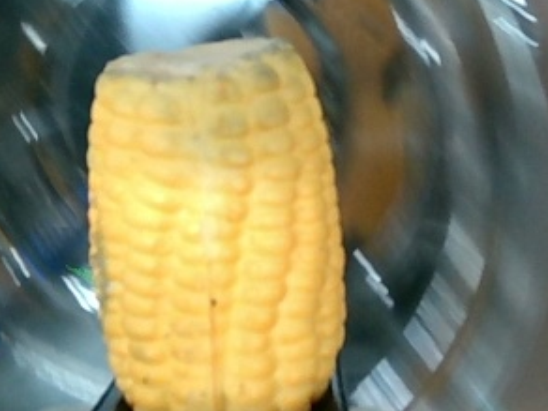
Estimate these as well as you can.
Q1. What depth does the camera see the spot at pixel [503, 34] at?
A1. 20.2 centimetres

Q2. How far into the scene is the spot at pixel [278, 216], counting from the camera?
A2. 11.6 centimetres

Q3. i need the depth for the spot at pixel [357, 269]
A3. 23.6 centimetres

